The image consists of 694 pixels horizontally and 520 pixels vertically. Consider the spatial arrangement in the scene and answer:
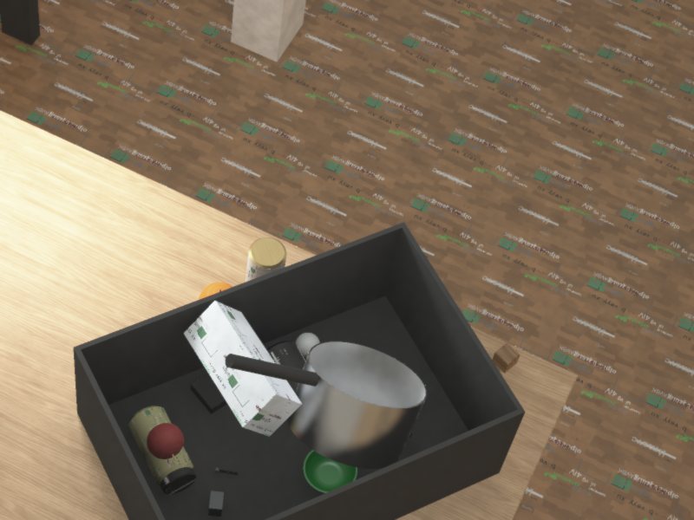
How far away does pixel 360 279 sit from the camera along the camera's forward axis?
282.2 cm

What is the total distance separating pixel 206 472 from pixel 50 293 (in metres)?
0.442

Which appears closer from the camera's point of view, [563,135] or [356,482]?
[356,482]

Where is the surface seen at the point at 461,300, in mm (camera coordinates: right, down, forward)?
(282, 100, 4010)

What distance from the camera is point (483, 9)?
4.560 metres

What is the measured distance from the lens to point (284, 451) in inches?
107.36

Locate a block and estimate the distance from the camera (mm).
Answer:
(208, 393), 2750 mm

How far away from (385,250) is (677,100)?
1.917 meters

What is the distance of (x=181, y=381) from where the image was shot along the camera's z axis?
2.779 meters

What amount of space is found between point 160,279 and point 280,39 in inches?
60.81

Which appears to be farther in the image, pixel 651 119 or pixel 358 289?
pixel 651 119

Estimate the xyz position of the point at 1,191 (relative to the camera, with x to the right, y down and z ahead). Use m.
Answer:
(-0.631, -0.124, 2.958)

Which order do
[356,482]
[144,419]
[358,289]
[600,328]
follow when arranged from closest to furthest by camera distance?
[356,482] < [144,419] < [358,289] < [600,328]

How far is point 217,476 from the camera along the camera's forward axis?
268.8cm

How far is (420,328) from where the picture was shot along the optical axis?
111.21 inches

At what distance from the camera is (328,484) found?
269.9cm

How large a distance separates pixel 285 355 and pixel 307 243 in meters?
1.323

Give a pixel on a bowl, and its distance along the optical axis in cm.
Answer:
[327,472], 271.0 cm

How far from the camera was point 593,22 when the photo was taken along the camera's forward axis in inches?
180.22
